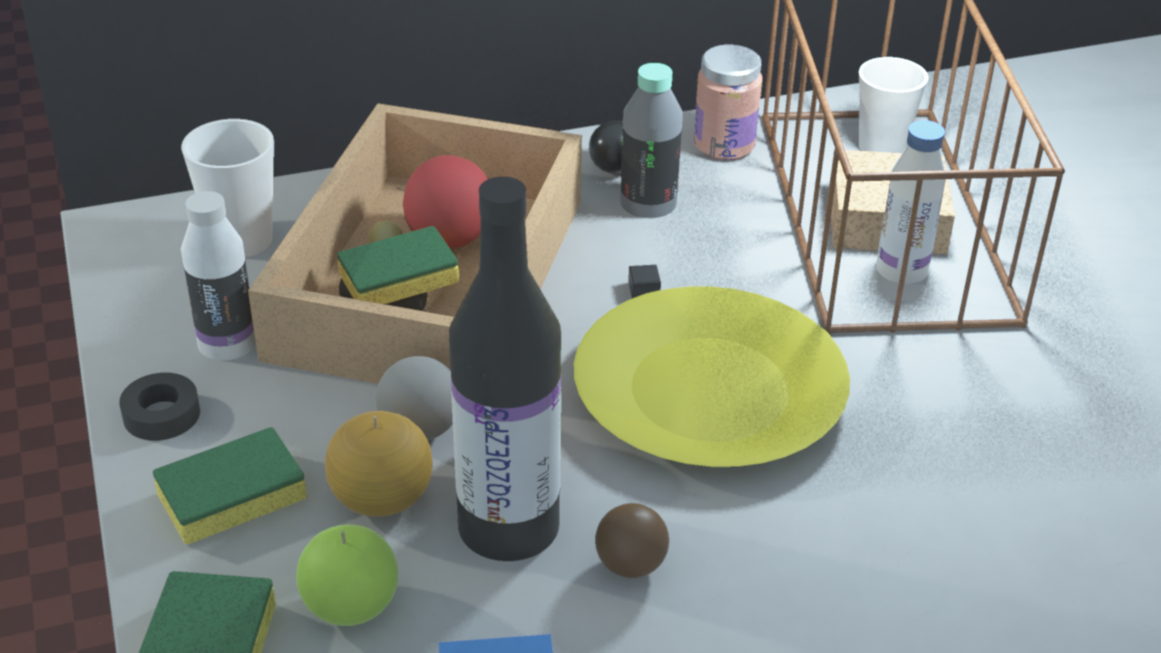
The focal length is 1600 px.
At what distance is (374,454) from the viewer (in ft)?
3.788

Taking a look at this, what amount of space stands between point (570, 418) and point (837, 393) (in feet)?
0.709

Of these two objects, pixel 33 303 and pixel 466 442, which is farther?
pixel 33 303

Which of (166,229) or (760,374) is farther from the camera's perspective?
(166,229)

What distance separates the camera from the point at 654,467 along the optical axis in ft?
4.088

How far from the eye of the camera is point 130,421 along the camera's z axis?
4.119ft

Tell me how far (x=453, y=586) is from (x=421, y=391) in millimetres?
158

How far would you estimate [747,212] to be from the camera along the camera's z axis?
1516 millimetres

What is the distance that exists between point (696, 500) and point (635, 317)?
205 mm

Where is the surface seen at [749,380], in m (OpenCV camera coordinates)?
(0.140, 0.045, 1.322)

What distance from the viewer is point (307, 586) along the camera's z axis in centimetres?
108.6

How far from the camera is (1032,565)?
117.2 cm

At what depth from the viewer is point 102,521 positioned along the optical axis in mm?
1193

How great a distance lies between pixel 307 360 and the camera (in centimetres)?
132.2

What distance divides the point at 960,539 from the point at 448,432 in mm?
403

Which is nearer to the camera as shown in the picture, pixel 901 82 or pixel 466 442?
pixel 466 442

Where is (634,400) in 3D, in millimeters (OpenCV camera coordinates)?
(44, 60, 1300)
